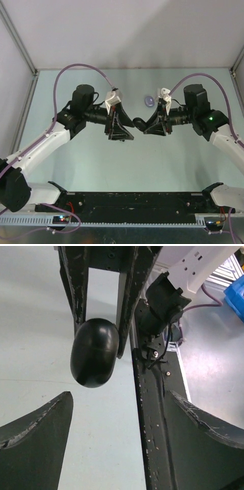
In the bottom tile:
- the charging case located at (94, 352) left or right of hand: left
